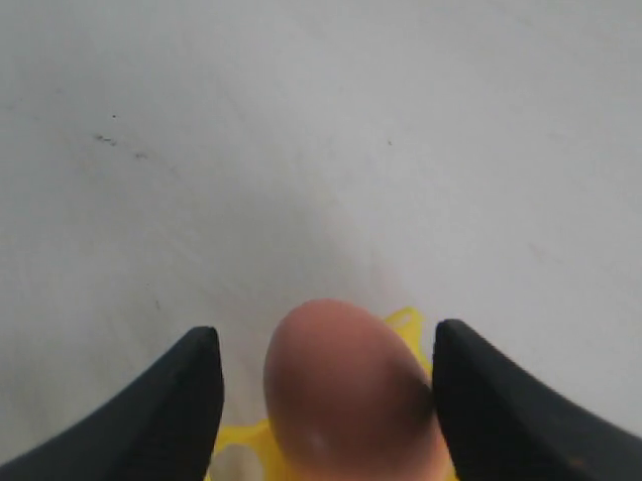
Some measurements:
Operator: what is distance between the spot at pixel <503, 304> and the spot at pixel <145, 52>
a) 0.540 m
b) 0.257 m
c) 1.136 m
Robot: b) 0.257 m
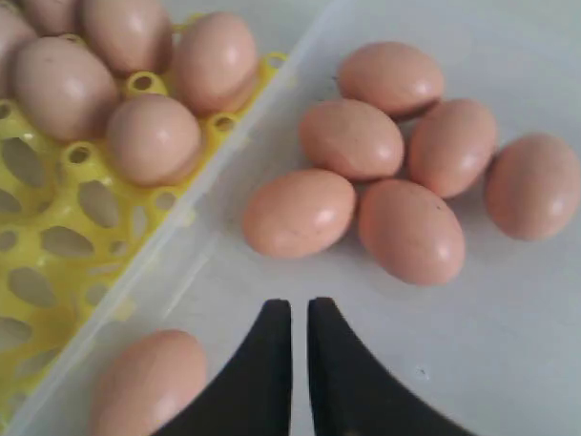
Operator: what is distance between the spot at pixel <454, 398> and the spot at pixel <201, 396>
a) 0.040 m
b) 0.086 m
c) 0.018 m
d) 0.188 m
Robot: d) 0.188 m
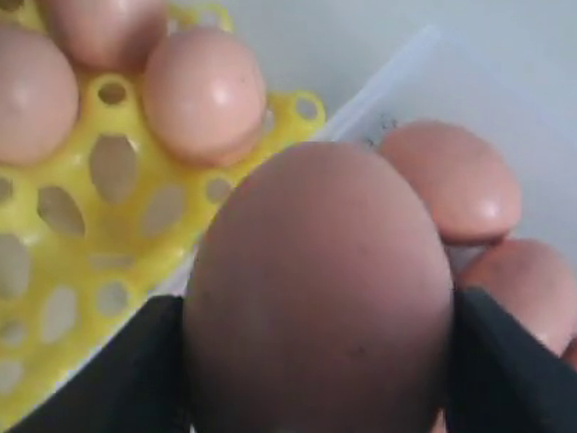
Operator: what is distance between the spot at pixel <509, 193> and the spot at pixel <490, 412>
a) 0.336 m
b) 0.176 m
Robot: b) 0.176 m
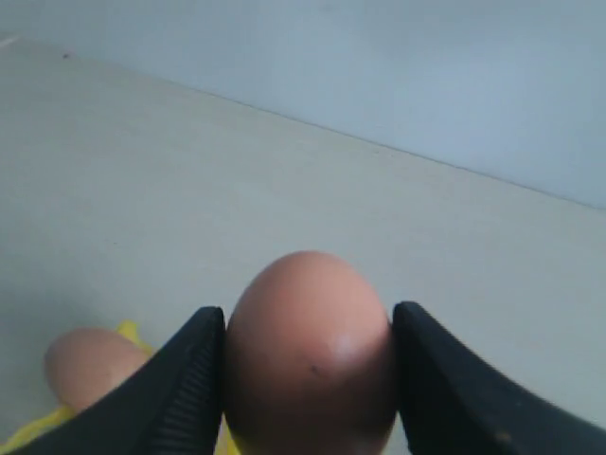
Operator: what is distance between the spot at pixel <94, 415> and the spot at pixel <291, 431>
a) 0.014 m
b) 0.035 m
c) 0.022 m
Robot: b) 0.035 m
